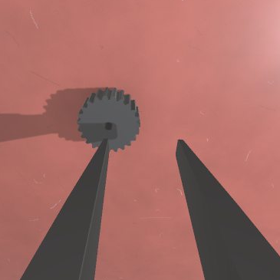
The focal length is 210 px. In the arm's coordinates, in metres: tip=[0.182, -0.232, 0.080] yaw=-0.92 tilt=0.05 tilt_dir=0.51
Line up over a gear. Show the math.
Gear: at (111, 113)
Spot straight below the gripper: (139, 116)
Error right in the image ≈ -0.025 m
Error up in the image ≈ 0.012 m
Image right, in the arm's axes = (cos(yaw), sin(yaw)) = (cos(-0.92), sin(-0.92)) = (0.606, -0.796)
Image up, in the arm's axes = (-sin(yaw), cos(yaw)) = (0.796, 0.606)
Move = error right * image right + error up * image up = -0.025 * (0.606, -0.796) + 0.012 * (0.796, 0.606) = (-0.006, 0.027) m
Goal = tip + move = (0.182, -0.232) + (-0.006, 0.027) = (0.176, -0.205) m
Distance to move = sqrt((-0.006)^2 + 0.027^2) = 0.028 m
Lined up to begin with (within 0.02 m)? 0.028 >= 0.02, so no
